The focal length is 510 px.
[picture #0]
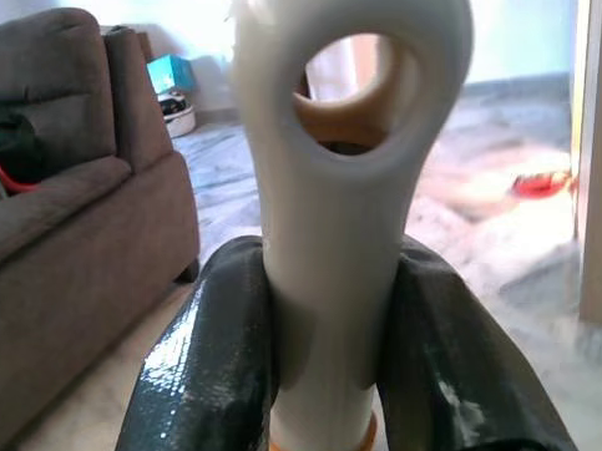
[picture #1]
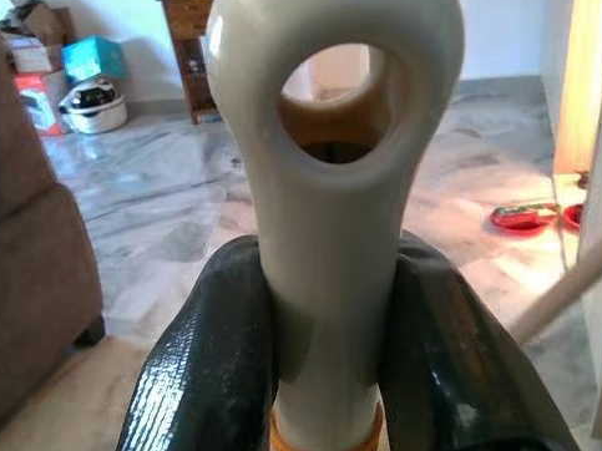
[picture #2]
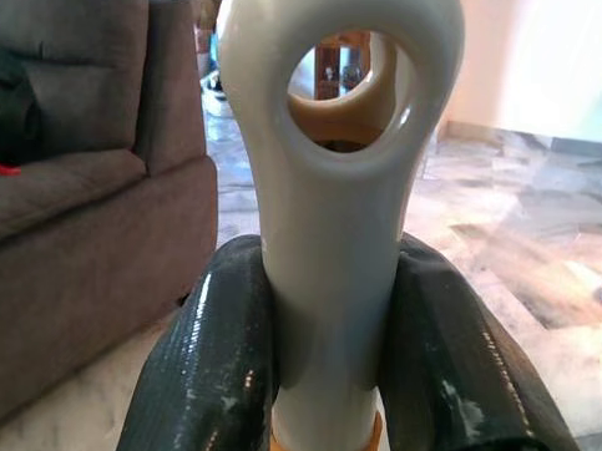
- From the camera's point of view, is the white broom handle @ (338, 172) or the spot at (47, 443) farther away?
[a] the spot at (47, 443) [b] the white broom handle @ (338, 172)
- a
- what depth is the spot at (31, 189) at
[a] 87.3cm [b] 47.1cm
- a
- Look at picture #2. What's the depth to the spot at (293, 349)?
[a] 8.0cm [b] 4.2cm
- a
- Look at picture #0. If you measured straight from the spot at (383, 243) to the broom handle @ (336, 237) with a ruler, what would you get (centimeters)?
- 0.7cm.
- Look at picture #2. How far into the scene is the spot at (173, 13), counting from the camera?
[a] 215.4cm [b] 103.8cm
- b
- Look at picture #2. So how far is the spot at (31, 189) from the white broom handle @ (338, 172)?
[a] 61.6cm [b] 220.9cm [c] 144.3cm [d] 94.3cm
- d
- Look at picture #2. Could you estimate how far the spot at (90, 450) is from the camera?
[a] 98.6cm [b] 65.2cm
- a
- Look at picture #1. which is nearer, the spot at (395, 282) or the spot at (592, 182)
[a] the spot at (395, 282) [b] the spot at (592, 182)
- a
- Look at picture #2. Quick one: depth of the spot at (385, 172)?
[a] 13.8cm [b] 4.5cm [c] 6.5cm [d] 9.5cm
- c
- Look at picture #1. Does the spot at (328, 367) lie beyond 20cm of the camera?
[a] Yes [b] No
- b
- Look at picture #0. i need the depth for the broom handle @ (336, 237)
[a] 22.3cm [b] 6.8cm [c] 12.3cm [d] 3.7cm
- b
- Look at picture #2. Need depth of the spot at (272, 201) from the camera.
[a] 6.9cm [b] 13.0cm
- a
